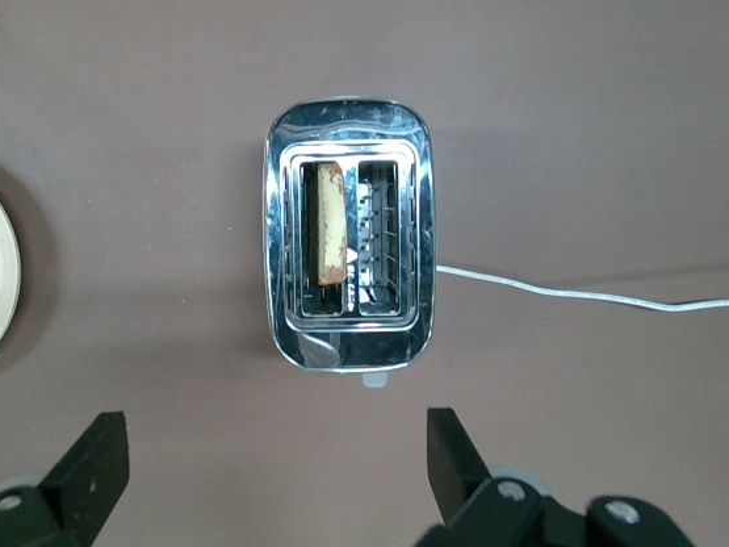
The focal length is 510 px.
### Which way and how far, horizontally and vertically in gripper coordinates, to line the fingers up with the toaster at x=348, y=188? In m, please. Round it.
It's 0.05 meters to the right and 0.07 meters up in the gripper's frame.

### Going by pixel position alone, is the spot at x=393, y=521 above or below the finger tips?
The spot at x=393, y=521 appears below the finger tips in the shot.

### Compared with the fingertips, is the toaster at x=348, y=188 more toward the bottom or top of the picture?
The toaster at x=348, y=188 is closer to the top edge than the fingertips.

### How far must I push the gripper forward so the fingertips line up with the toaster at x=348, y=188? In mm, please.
Roughly 305 millimeters.

